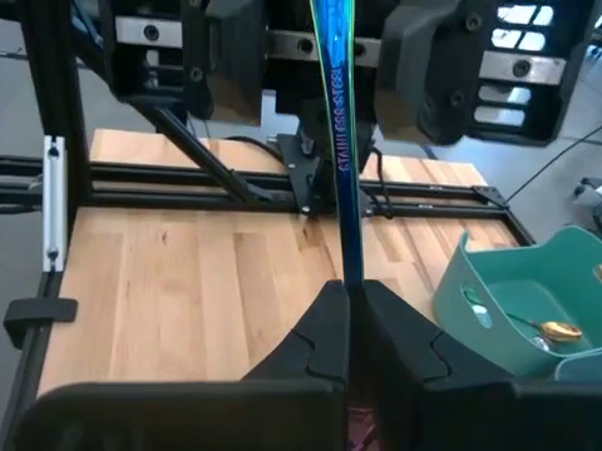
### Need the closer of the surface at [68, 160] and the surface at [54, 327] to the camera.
the surface at [54, 327]

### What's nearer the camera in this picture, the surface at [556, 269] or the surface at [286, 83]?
the surface at [286, 83]

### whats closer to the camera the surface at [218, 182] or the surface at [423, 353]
the surface at [423, 353]

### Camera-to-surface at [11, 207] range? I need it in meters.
0.521 m

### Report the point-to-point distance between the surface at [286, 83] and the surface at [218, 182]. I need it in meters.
0.419 m

